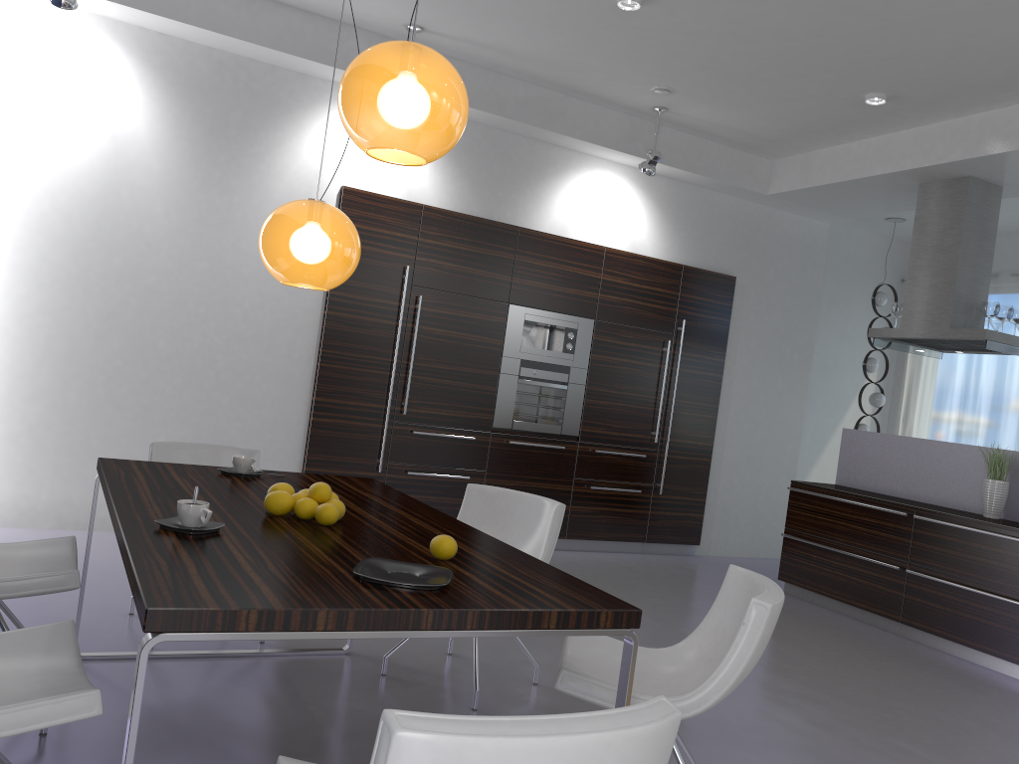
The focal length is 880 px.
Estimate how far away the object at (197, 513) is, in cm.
235.3
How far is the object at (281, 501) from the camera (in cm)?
272.0
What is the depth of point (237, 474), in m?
3.480
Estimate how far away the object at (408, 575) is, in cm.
212.8
